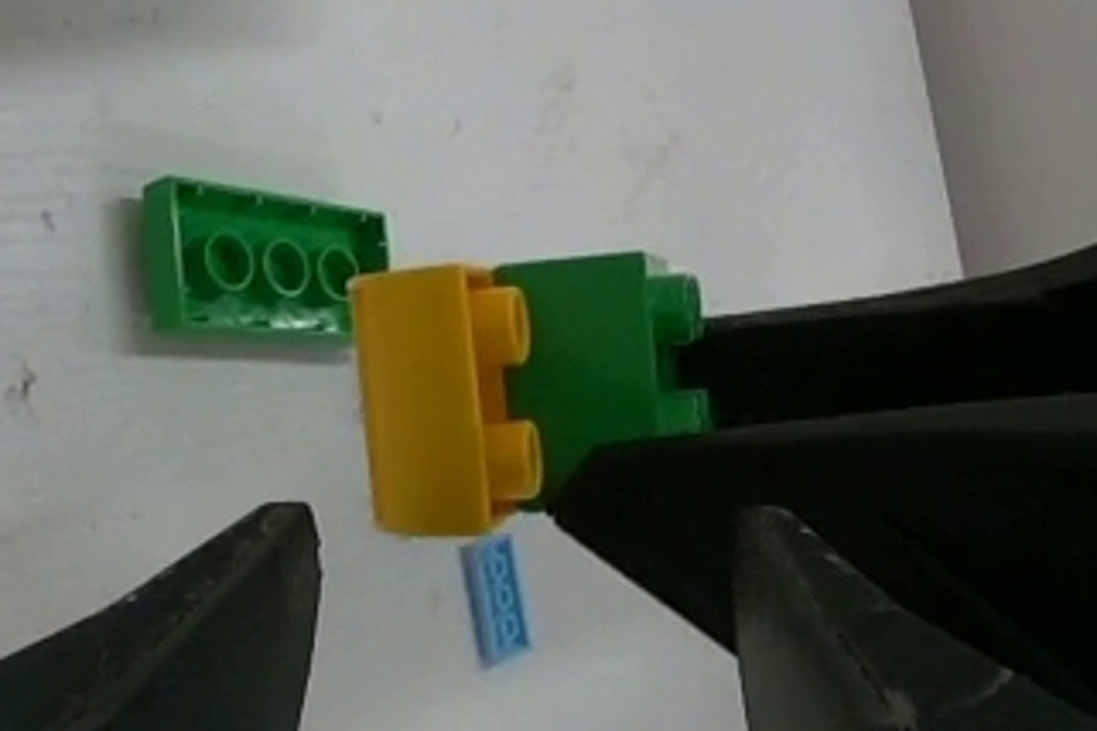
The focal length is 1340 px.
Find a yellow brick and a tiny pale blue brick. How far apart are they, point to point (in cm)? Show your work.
Yellow brick: pixel (439, 336), depth ≈ 15.9 cm
Tiny pale blue brick: pixel (493, 565), depth ≈ 34.9 cm
Offset across the image ≈ 5.3 cm
Depth offset = 34.9 - 15.9 = 19.0 cm
Distance = sqrt(offset across the image^2 + depth offset^2) = sqrt(5.3^2 + 19.0^2) = 19.7 cm
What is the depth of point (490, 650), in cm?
34.4
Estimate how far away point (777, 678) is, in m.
0.117
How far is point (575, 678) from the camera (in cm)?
37.5
